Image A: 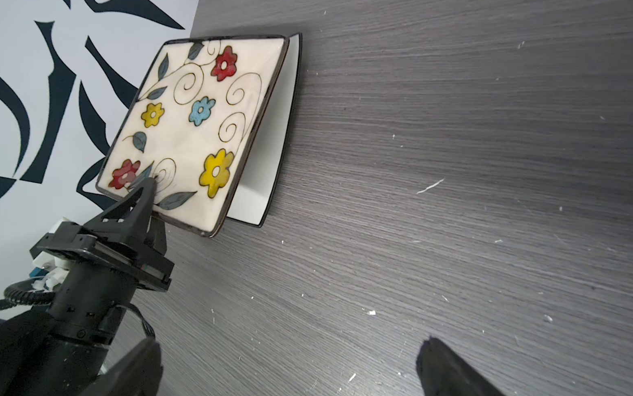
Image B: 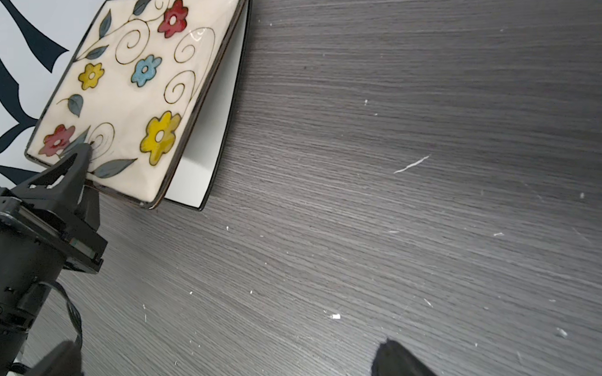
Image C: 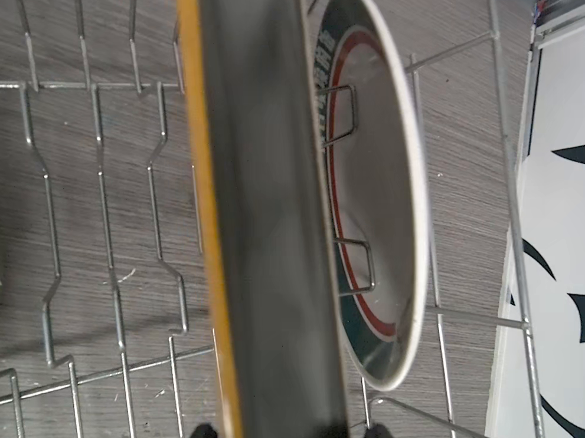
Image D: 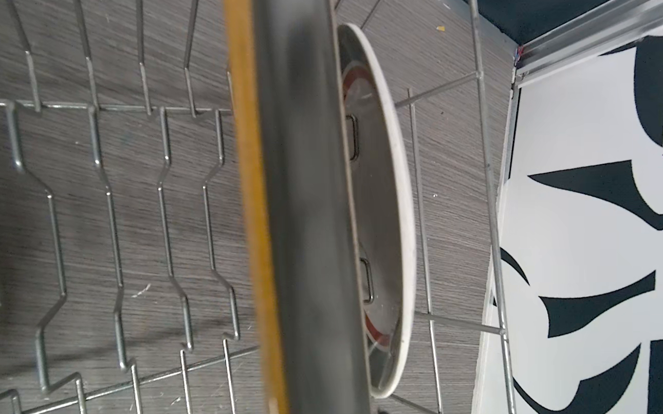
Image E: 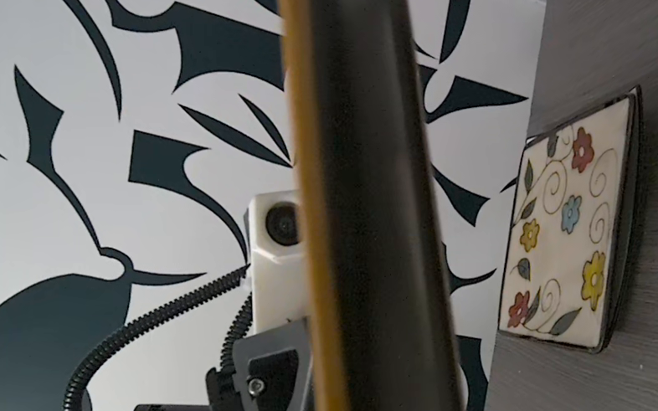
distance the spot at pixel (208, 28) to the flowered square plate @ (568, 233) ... 47.9 cm
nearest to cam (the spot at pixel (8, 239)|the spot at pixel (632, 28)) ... the spot at pixel (632, 28)
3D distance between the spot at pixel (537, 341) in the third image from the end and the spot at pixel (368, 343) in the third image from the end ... 29.1 cm
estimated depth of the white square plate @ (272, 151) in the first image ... 31.7 cm
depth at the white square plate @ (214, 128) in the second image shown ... 28.9 cm
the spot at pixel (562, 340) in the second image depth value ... 20.7 cm
